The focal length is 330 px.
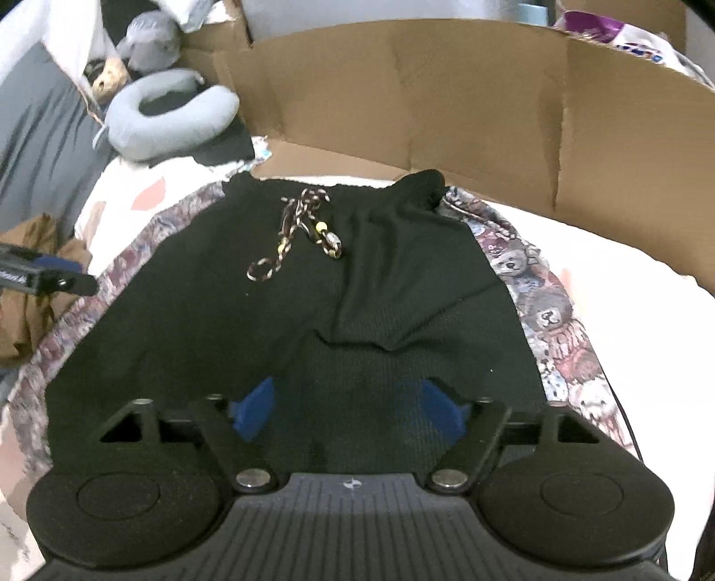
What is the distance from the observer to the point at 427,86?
312mm

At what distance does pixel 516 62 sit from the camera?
0.220 m

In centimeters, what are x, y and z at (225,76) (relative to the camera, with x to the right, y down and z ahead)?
(-26.0, -45.2, 51.0)

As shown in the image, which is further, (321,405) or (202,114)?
(202,114)

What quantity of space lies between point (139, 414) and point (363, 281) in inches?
8.37

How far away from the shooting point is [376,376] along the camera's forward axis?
22.2 cm

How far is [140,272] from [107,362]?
0.128 m

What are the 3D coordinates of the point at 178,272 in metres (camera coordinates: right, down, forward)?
(-0.198, -0.035, 0.332)

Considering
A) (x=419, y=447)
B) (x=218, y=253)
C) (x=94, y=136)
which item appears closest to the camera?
(x=419, y=447)

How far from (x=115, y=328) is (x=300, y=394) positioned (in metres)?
0.257

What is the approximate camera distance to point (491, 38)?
0.219 m

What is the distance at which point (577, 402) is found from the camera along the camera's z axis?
0.181 meters

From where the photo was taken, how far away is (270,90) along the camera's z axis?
1.641ft

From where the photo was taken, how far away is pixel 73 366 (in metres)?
0.291

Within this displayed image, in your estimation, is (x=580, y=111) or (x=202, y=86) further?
(x=202, y=86)

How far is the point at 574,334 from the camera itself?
20.8 cm

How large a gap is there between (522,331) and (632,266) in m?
0.150

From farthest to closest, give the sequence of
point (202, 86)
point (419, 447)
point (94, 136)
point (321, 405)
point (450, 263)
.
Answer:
point (202, 86)
point (94, 136)
point (450, 263)
point (321, 405)
point (419, 447)

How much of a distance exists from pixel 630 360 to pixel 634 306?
0.053m

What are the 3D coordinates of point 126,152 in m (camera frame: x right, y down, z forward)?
(-0.420, -0.277, 0.455)

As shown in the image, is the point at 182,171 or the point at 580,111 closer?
the point at 580,111

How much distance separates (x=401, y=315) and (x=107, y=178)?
25.52 inches

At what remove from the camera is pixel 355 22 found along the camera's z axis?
0.326 meters
